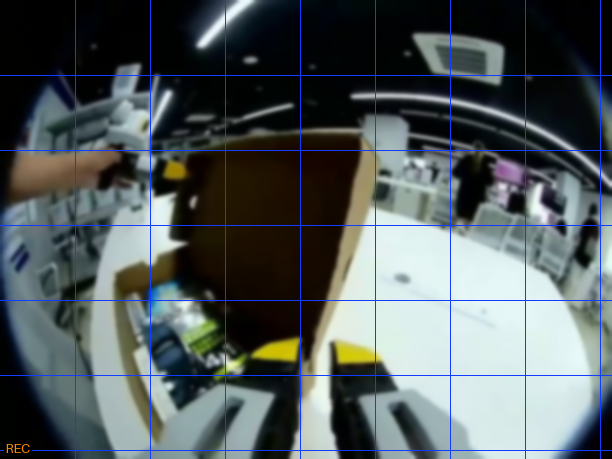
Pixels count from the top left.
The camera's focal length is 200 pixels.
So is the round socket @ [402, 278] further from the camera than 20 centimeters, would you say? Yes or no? Yes.
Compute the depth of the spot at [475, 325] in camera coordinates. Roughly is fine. 27 centimeters.
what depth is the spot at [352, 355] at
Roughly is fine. 9 centimeters.
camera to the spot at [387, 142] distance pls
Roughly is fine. 479 centimeters.
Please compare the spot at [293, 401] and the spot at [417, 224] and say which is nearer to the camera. The spot at [293, 401].
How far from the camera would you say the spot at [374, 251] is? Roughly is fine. 54 centimeters.
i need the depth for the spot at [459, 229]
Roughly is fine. 172 centimeters.
